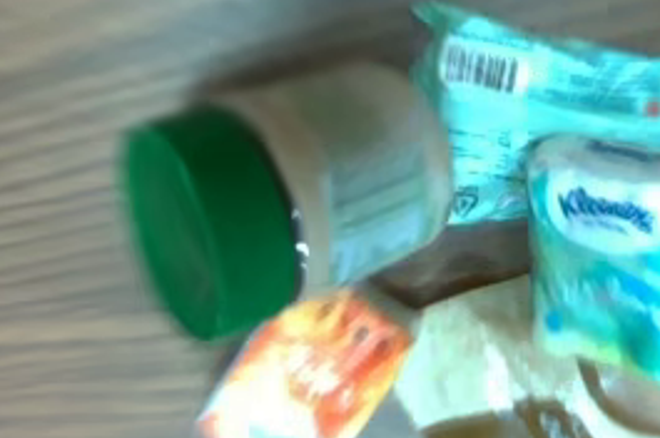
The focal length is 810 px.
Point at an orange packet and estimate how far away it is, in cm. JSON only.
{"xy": [310, 377], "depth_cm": 28.0}
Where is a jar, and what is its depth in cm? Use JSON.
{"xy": [287, 177], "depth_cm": 20.8}
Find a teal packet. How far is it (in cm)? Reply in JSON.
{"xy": [613, 190], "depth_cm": 22.7}
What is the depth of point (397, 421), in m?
0.309
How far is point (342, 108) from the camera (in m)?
0.231
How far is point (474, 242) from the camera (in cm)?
29.6
